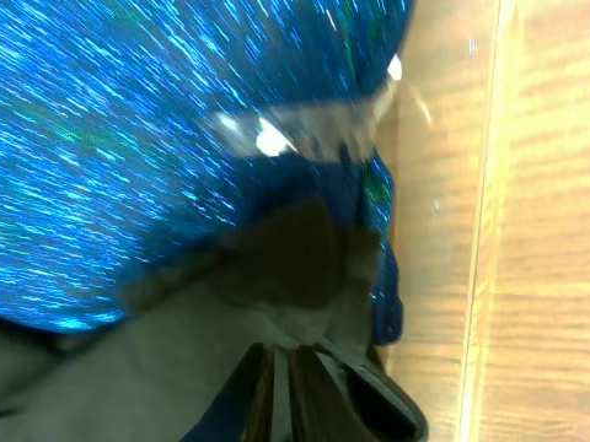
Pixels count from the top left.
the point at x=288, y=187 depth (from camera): 5 inches
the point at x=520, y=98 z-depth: 6 inches
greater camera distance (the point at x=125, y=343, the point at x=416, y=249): the point at x=416, y=249
